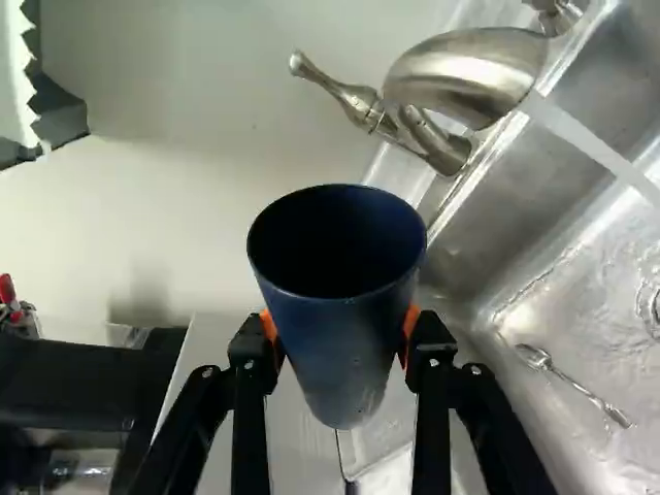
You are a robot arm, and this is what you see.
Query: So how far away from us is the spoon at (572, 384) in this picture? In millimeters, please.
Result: 358
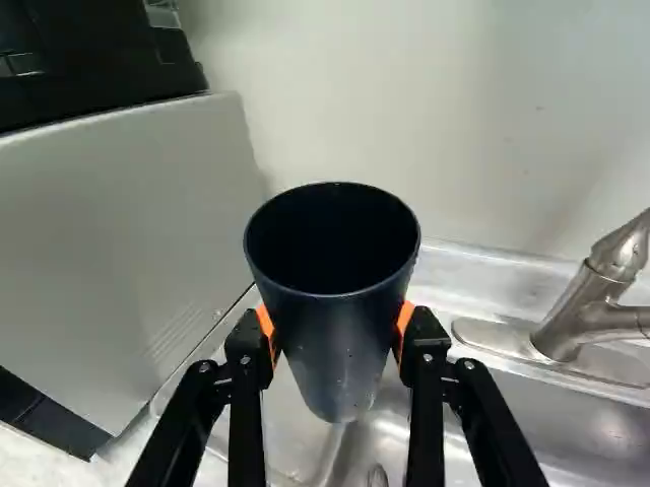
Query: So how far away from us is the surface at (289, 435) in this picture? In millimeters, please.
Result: 284
